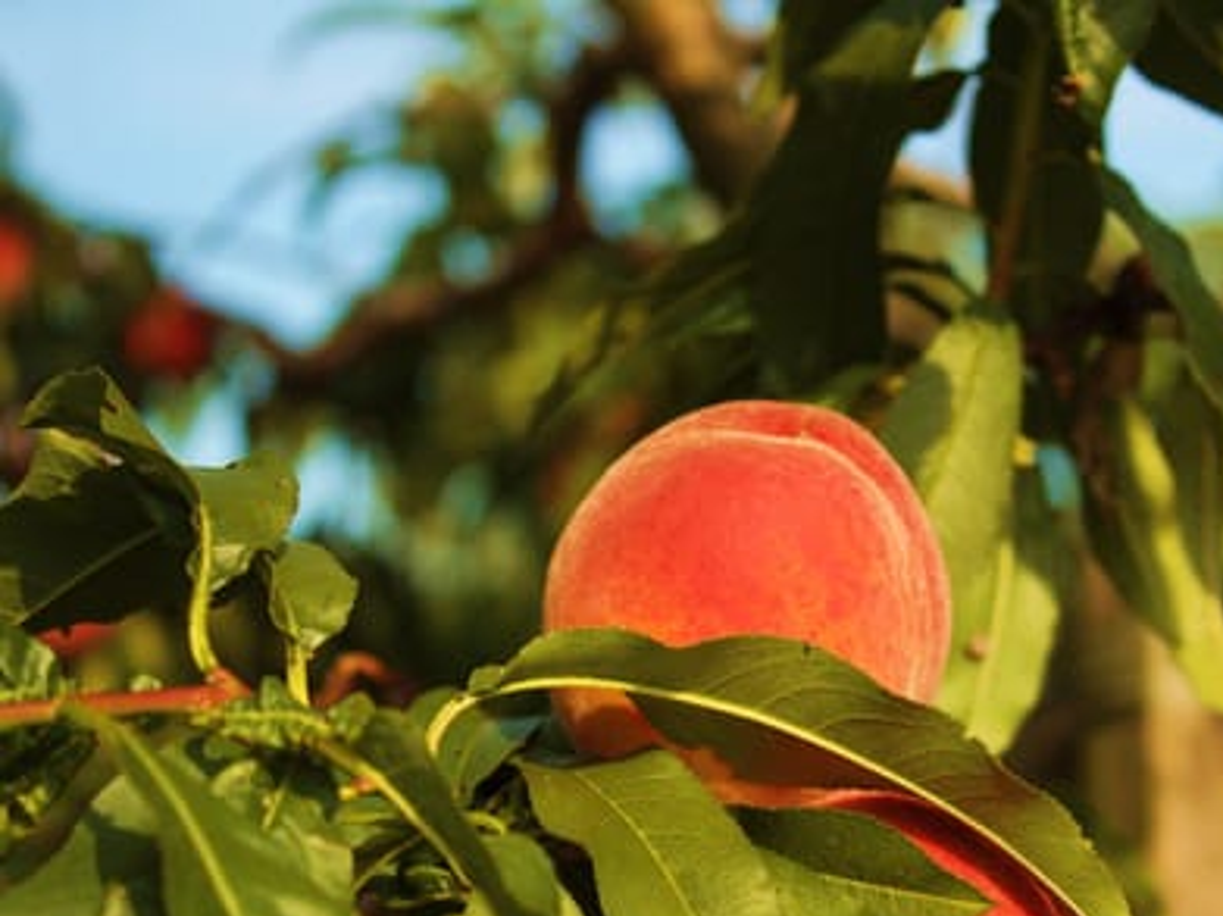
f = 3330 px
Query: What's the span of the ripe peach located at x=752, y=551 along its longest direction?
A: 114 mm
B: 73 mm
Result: B
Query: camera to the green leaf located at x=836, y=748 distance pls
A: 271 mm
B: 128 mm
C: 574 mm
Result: C
